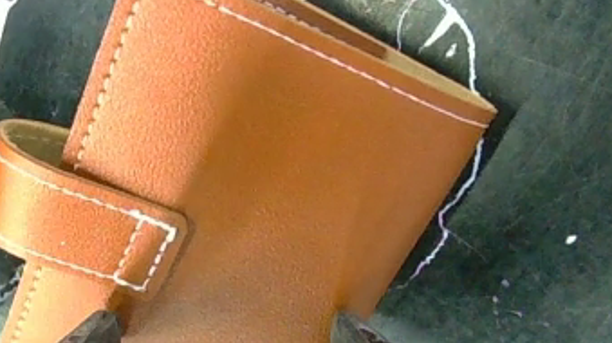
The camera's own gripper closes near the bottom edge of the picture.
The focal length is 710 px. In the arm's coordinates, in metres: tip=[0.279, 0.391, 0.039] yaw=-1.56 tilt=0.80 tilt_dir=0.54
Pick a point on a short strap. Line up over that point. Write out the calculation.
Short strap: pixel (46, 215)
Where the gripper would land: (228, 334)
Error right in the picture ≈ -0.025 m
Error up in the picture ≈ 0.027 m
Picture right, in the arm's axes = (cos(yaw), sin(yaw)) = (cos(-1.56), sin(-1.56)) = (0.011, -1.000)
Picture up, in the arm's axes = (-sin(yaw), cos(yaw)) = (1.000, 0.011)
Move = error right × picture right + error up × picture up = -0.025 × (0.011, -1.000) + 0.027 × (1.000, 0.011) = (0.027, 0.025) m
Target = tip + move = (0.279, 0.391) + (0.027, 0.025) = (0.306, 0.416) m
Distance to move = √(0.027² + 0.025²) = 0.037 m
Already lined up (within 0.02 m)? 0.037 ≥ 0.02, so no
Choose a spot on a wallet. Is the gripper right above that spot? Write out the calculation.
Wallet: pixel (255, 163)
Where the gripper would land: (228, 334)
Error right in the picture ≈ 0.010 m
Error up in the picture ≈ 0.037 m
Picture right, in the arm's axes = (cos(yaw), sin(yaw)) = (cos(-1.56), sin(-1.56)) = (0.011, -1.000)
Picture up, in the arm's axes = (-sin(yaw), cos(yaw)) = (1.000, 0.011)
Move = error right × picture right + error up × picture up = 0.010 × (0.011, -1.000) + 0.037 × (1.000, 0.011) = (0.037, -0.010) m
Target = tip + move = (0.279, 0.391) + (0.037, -0.010) = (0.316, 0.381) m
Distance to move = √(0.037² + (-0.010)²) = 0.038 m
Lined up (within 0.02 m)? 0.038 ≥ 0.02, so no
